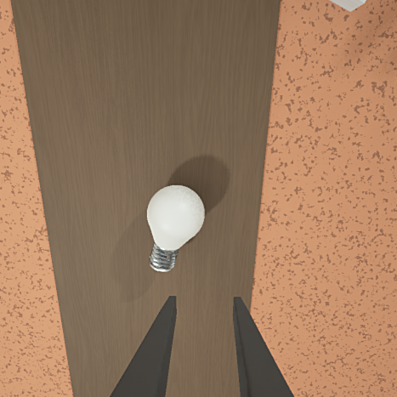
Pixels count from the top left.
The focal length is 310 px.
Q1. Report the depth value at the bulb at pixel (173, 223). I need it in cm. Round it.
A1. 27 centimetres

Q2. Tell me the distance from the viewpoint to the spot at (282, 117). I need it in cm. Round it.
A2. 28 centimetres

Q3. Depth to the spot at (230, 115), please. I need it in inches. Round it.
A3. 11 inches

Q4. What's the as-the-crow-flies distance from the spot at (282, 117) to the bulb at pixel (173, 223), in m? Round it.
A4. 0.14 metres

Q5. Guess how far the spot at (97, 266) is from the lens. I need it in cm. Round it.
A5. 35 centimetres

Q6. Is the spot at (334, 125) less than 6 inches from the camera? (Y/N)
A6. N

